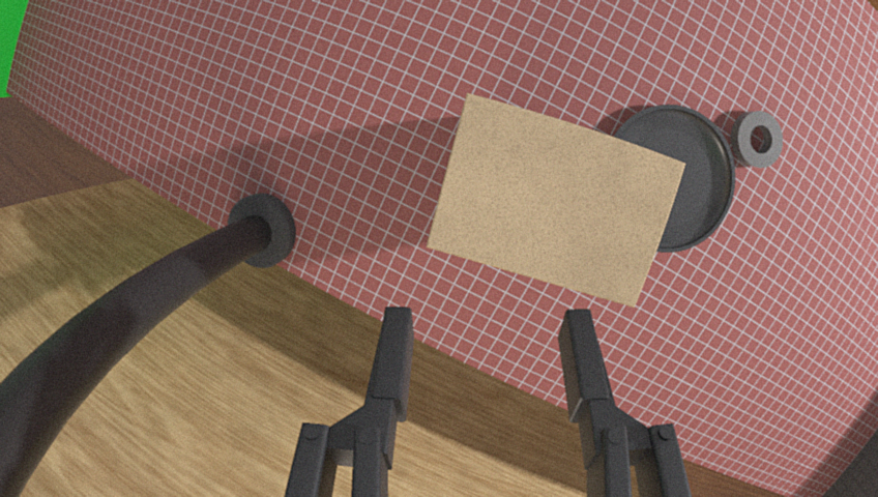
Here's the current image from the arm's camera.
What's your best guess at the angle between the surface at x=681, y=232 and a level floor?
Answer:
roughly 19°
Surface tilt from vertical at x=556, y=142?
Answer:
roughly 90°
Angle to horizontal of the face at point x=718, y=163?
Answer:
roughly 21°
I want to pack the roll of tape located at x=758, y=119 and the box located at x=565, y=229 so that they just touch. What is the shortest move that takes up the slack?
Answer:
roughly 16.4 cm
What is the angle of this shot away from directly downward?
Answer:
roughly 17°
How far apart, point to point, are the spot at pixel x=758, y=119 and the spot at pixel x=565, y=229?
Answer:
roughly 35.2 cm
